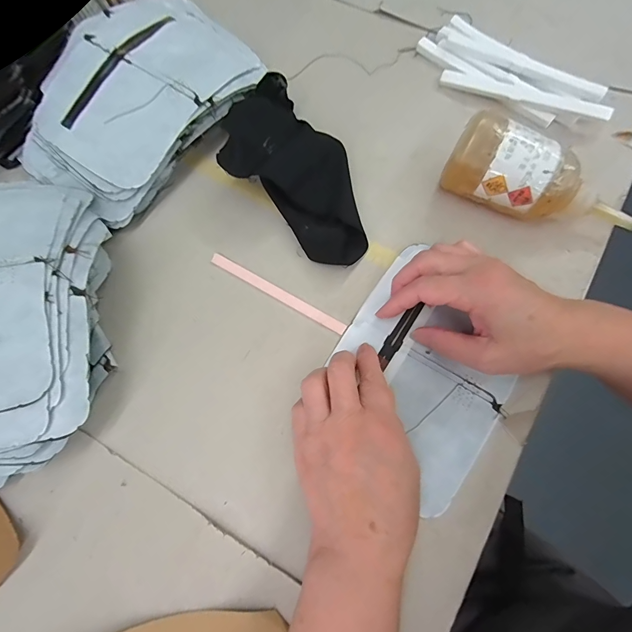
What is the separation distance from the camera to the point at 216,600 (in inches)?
9.60

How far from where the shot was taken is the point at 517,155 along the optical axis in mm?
295

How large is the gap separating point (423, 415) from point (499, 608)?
23.6 cm

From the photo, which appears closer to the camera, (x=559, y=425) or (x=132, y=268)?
(x=132, y=268)

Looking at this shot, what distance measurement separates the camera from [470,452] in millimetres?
273

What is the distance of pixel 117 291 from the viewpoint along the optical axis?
0.325 m

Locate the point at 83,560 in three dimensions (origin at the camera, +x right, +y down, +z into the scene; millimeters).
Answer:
(-168, 177, 254)

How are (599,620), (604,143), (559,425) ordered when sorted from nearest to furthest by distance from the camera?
(599,620) → (604,143) → (559,425)

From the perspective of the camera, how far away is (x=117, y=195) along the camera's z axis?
0.328m

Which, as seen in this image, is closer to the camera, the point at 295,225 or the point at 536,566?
the point at 295,225

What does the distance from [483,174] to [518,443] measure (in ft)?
0.697

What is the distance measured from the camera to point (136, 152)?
0.326 meters

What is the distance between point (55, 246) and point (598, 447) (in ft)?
2.474

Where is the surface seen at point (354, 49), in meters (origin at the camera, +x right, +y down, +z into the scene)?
(0.041, -0.289, 0.412)

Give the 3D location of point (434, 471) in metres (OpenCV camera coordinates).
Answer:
(0.088, 0.116, 0.270)

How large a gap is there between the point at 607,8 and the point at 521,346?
0.436m

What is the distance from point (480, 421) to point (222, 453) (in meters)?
0.201

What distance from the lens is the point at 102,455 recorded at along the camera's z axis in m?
0.279

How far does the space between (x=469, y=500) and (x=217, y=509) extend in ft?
0.616

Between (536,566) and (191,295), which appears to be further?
(536,566)

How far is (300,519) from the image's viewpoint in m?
0.262

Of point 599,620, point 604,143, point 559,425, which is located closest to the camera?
point 599,620

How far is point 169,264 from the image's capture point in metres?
0.335
